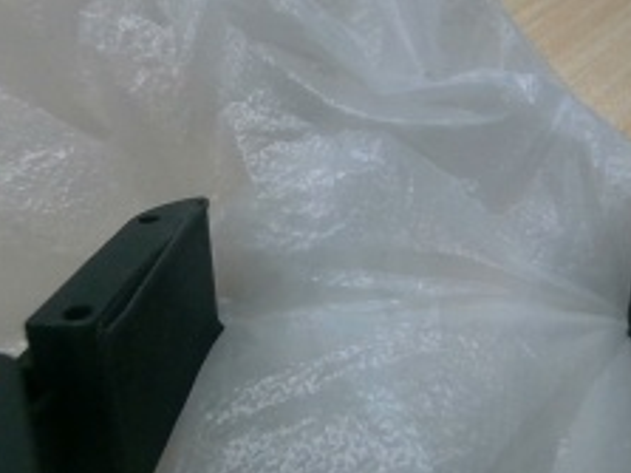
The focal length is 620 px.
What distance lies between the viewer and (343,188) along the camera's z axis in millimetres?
98

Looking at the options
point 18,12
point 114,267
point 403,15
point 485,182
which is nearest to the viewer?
point 114,267

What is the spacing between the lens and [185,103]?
12.9 cm

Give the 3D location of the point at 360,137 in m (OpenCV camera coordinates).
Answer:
(0.008, -0.017, 0.105)

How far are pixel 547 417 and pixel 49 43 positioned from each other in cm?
12.7

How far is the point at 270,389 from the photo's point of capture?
0.087 metres

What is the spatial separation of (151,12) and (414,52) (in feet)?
0.188

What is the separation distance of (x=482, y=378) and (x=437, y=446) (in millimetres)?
11

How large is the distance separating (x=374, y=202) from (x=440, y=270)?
15 millimetres

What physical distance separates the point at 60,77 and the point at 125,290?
0.082 metres

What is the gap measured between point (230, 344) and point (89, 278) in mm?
25

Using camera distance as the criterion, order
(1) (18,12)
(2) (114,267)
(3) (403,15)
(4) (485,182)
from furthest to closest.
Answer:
(1) (18,12)
(3) (403,15)
(4) (485,182)
(2) (114,267)

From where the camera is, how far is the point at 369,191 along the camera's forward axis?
0.319ft

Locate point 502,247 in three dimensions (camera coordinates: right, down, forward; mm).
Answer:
(29, 2, 94)

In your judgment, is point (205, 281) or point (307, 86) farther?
point (307, 86)

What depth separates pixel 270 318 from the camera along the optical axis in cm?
9.4

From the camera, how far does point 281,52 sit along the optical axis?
12.0cm

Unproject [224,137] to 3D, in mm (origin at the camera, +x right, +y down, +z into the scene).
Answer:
(-17, -19, 120)

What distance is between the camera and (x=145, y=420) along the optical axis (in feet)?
0.249

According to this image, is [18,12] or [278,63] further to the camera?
[18,12]

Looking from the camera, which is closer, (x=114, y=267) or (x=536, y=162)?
(x=114, y=267)

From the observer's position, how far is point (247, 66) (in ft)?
0.384

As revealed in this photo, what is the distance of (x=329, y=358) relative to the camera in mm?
89
